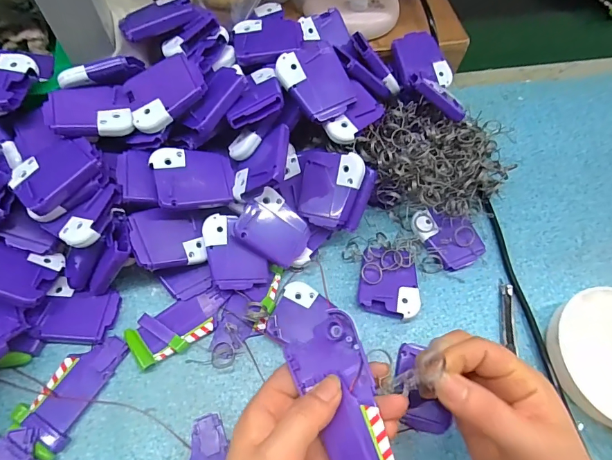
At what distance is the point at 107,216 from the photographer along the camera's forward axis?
0.983 feet

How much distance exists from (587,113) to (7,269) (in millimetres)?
594

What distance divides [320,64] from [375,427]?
27.0cm

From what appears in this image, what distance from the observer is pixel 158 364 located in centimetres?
30.8

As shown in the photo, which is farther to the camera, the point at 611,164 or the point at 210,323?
the point at 611,164

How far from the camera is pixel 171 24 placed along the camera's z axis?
322 millimetres

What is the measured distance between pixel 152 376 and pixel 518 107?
469mm

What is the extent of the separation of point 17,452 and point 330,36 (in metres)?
0.411

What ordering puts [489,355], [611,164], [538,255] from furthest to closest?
1. [611,164]
2. [538,255]
3. [489,355]

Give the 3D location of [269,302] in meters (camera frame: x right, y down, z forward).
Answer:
(-0.030, 0.060, 0.328)

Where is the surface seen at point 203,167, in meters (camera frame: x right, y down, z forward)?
(-0.084, -0.051, 0.323)

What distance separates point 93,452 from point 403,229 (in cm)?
30.6

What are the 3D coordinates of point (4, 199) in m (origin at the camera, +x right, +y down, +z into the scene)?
(-0.222, -0.022, 0.291)

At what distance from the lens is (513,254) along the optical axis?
1.226ft

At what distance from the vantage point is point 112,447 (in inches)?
11.16

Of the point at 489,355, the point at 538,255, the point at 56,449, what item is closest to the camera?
the point at 489,355

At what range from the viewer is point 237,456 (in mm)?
218

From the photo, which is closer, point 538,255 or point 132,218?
point 132,218

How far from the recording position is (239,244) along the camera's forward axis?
32.9 cm

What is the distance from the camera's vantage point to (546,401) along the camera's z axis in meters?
0.231

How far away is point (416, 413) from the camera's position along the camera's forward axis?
0.304m

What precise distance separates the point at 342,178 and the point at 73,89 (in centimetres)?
22.3

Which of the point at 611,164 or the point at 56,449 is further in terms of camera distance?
the point at 611,164
